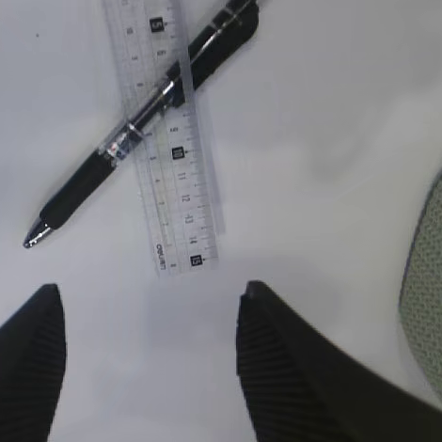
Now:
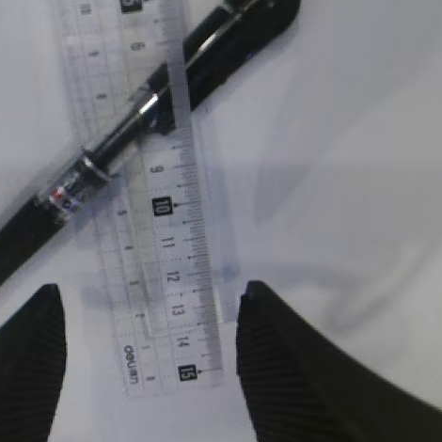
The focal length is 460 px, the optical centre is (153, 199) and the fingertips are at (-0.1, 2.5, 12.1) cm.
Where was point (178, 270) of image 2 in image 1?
[188, 194]
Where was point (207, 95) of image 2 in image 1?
[202, 81]
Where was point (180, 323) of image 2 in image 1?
[190, 228]
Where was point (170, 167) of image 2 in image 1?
[182, 128]
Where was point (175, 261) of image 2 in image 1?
[186, 188]
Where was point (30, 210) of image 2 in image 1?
[94, 158]
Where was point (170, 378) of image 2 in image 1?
[185, 265]
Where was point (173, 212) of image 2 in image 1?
[184, 156]
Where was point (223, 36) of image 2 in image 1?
[211, 44]
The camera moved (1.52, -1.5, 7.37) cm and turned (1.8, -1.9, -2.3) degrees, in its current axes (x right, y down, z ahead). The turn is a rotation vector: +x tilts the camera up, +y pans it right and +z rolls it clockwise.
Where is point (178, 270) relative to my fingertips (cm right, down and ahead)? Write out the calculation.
Same point in image 1: (188, 194)
Lens distortion: small
Without the rotation = (188, 194) rotated by (-1.8, 1.9, 2.3) degrees = (203, 210)
Parallax in y = 210 - 270 = -60 px
Pixels from centre = 210 - 199 = 11 px
Depth = (focal length * move down - pixels from centre * move ahead) / parallax = (460 * (-1.5) - 11 * 7.37) / (-60) = (-690 - 81.07) / (-60) = -771.07 / (-60) = 12.9 cm
Right of the camera = (x - centre x) * depth / focal length = (178 - 153) * 12.9 / 460 = 0.7 cm
Down from the camera = (y - centre y) * depth / focal length = (270 - 199) * 12.9 / 460 = 2.0 cm
Offset = (right, down, depth) - fingertips = (0.7, 2.0, 12.9) - (-0.1, 2.5, 12.1) = (0.8, -0.5, 0.8) cm
Between the fingers? maybe
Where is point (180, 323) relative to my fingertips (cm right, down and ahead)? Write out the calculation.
Same point in image 1: (190, 228)
Lens distortion: small
Without the rotation = (190, 228) rotated by (-1.8, 1.9, 2.3) degrees = (204, 244)
Parallax in y = 244 - 323 = -79 px
Pixels from centre = 244 - 199 = 45 px
Depth = (focal length * move down - pixels from centre * move ahead) / parallax = (460 * (-1.5) - 45 * 7.37) / (-79) = (-690 - 331.65) / (-79) = -1021.65 / (-79) = 12.9 cm
Right of the camera = (x - centre x) * depth / focal length = (180 - 153) * 12.9 / 460 = 0.8 cm
Down from the camera = (y - centre y) * depth / focal length = (323 - 199) * 12.9 / 460 = 3.5 cm
Offset = (right, down, depth) - fingertips = (0.8, 3.5, 12.9) - (-0.1, 2.5, 12.1) = (0.9, 1.0, 0.8) cm
Between the fingers? maybe
